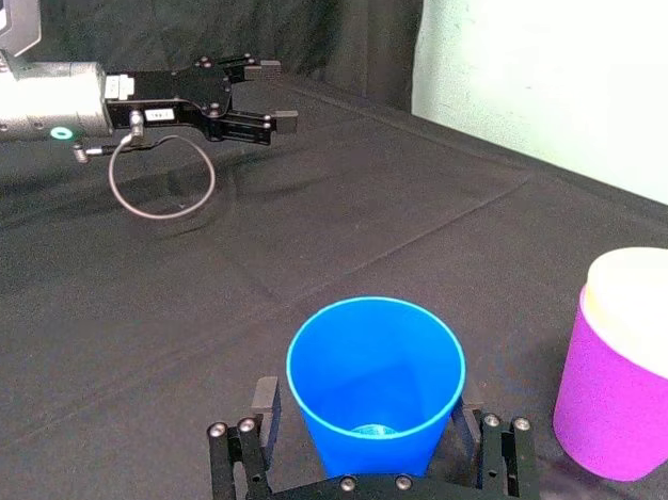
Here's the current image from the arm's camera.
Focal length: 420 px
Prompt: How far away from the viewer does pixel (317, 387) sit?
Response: 18.2 cm.

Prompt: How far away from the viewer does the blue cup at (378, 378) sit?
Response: 20.0 cm.

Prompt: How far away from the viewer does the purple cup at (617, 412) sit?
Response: 16.1 cm.

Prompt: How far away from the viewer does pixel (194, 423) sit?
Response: 22.3 cm.

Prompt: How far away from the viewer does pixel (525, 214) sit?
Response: 37.7 cm.

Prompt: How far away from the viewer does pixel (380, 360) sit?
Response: 19.3 cm.

